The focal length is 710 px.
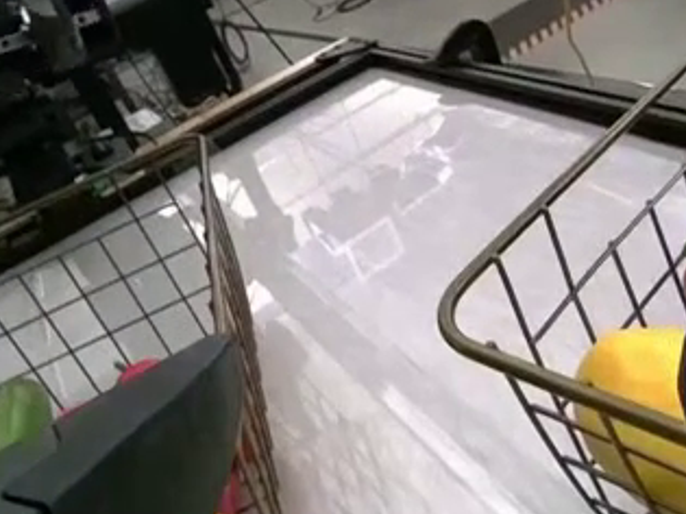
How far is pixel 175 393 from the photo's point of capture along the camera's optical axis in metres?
0.086

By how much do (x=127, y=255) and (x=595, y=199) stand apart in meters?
0.413

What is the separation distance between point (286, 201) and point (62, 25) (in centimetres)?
21.4

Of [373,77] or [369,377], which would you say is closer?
[369,377]

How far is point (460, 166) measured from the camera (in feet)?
1.749

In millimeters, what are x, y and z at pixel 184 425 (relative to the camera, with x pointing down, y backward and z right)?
(20, -87, -19)

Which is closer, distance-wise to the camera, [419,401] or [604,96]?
[419,401]

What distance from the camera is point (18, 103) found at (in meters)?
0.661

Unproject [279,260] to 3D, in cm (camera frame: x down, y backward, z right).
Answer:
(0.2, -52.7, -4.5)

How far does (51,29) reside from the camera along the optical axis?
51.9cm

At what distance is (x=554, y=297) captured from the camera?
14.63 inches

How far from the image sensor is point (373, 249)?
19.19 inches

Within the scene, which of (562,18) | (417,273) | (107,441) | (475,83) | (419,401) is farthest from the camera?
(562,18)

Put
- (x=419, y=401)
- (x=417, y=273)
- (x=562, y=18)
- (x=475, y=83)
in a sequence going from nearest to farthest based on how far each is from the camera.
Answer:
(x=419, y=401)
(x=417, y=273)
(x=475, y=83)
(x=562, y=18)

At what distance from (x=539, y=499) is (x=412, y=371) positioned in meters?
0.108

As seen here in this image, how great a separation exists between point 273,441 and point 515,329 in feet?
0.449

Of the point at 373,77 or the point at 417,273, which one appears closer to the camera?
the point at 417,273

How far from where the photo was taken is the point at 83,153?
2.465 ft

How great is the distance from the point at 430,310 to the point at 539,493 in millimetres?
145

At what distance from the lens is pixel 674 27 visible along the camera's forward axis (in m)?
2.610

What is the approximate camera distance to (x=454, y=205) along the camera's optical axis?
0.491 m

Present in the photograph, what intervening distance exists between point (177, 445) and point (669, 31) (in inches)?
115.31

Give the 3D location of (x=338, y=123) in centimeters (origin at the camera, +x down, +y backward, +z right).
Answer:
(-13.6, -72.1, -0.3)
